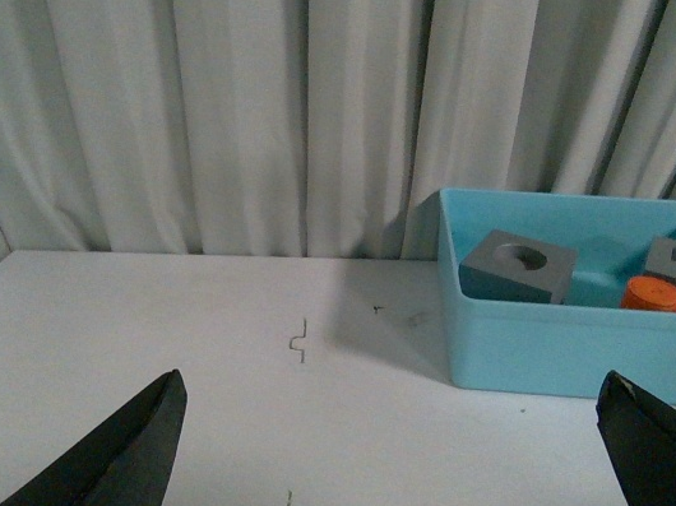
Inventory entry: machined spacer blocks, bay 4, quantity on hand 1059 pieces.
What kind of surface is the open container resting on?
A white tabletop with a few marks
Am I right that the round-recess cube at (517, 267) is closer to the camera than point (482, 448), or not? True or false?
false
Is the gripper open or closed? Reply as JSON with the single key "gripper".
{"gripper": "open"}
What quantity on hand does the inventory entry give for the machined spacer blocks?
The entry lists 1059 pieces on hand.
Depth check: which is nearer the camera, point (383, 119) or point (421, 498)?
The nearer to the camera, of point (383, 119) and point (421, 498), is point (421, 498).
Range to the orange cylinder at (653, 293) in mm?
The orange cylinder at (653, 293) appears at a camera distance of 455 mm.
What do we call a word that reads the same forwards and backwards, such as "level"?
A word that reads the same in both directions is called a palindrome.
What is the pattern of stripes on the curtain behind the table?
No stripes; the curtain is plain.
